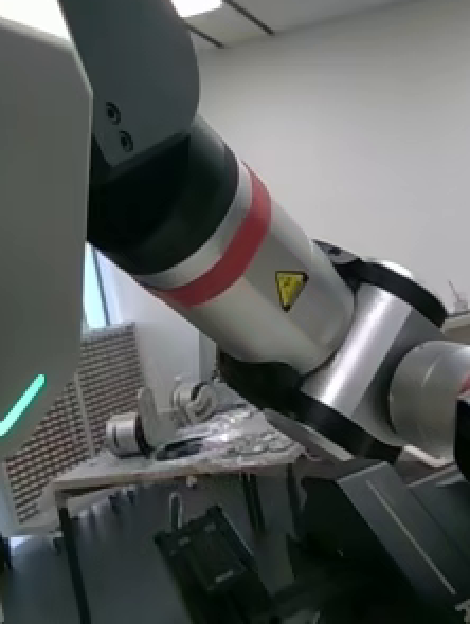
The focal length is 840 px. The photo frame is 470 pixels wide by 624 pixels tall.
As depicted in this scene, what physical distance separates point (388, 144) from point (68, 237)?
511.6 centimetres

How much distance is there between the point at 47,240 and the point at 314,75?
17.456 ft

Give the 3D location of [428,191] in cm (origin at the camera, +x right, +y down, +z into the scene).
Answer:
(119.5, -74.4, 508.3)

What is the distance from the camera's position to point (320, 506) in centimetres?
29.0

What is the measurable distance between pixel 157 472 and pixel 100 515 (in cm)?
196.4

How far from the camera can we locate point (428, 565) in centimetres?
25.3

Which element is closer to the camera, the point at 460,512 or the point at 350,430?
the point at 460,512

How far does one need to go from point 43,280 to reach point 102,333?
181.45 inches

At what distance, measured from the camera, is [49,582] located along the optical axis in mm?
3787

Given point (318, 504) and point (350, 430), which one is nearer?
point (318, 504)

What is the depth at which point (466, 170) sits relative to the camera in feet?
16.313

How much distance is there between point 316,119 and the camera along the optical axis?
5.341 metres

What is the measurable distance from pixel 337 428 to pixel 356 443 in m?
0.016

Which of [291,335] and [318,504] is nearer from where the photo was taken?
[318,504]

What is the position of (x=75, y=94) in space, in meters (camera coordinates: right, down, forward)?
(-0.044, -0.061, 0.245)

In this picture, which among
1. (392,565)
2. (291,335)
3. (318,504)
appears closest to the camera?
(392,565)

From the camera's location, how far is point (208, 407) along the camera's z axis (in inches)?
129.49

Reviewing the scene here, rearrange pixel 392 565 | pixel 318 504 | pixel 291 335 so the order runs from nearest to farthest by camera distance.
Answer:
pixel 392 565
pixel 318 504
pixel 291 335

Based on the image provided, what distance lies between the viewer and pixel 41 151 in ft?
0.769

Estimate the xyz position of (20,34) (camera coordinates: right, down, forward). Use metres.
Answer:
(-0.054, -0.070, 0.221)

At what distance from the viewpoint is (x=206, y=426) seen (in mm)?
3022

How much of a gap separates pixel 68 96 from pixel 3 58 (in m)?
0.029

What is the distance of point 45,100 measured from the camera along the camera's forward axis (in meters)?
0.233
